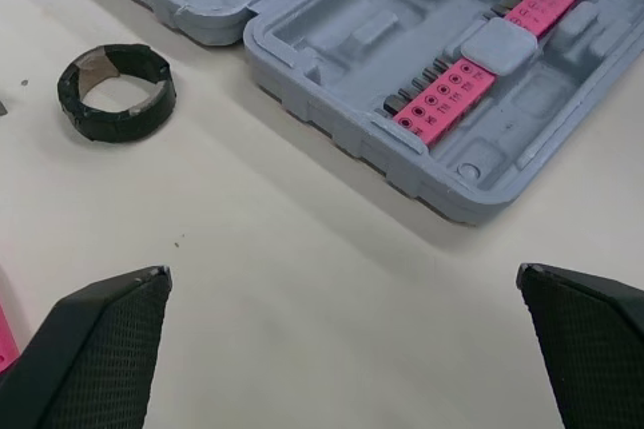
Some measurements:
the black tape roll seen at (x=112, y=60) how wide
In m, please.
0.040m

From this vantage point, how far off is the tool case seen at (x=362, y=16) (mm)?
215mm

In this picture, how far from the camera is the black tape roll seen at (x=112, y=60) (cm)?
20.3cm

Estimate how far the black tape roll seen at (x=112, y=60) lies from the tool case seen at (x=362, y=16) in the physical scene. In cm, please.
10.2cm

